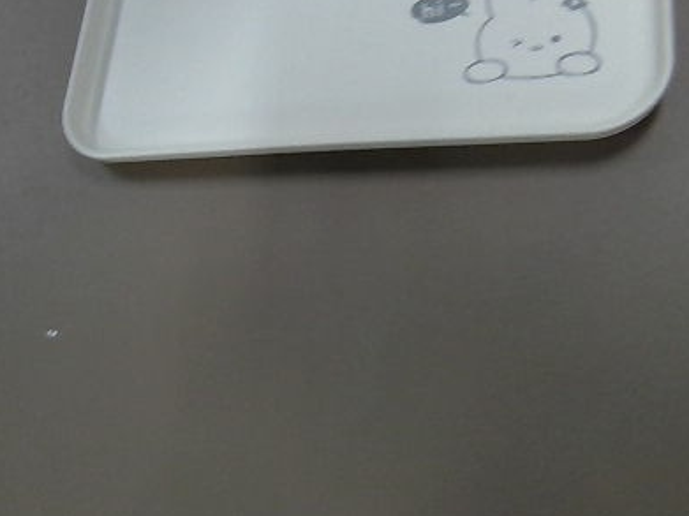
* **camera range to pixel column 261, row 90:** 422 mm
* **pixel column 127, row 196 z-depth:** 427 mm
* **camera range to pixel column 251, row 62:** 430 mm
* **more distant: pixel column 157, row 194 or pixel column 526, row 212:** pixel column 157, row 194
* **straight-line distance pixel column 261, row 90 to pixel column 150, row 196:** 80 mm
